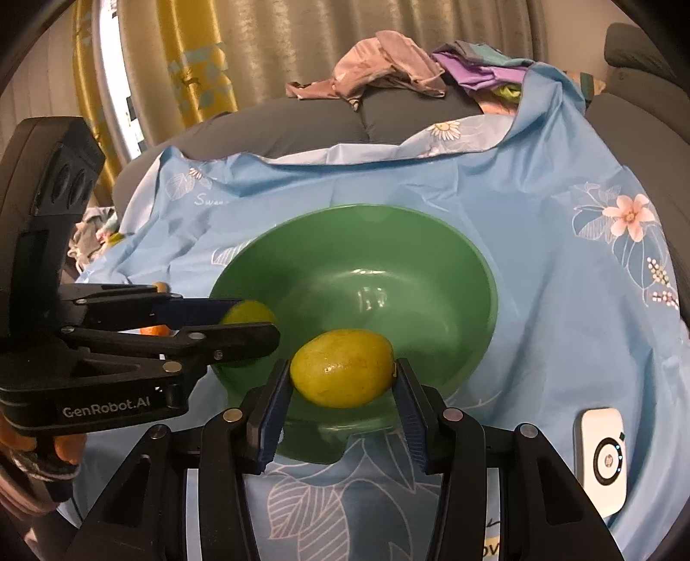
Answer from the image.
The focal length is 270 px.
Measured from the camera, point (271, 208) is 458 millimeters away.
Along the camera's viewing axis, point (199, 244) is 396 millimeters out.
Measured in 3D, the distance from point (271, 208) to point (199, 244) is 147 millimeters.
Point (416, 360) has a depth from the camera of 205 millimeters.
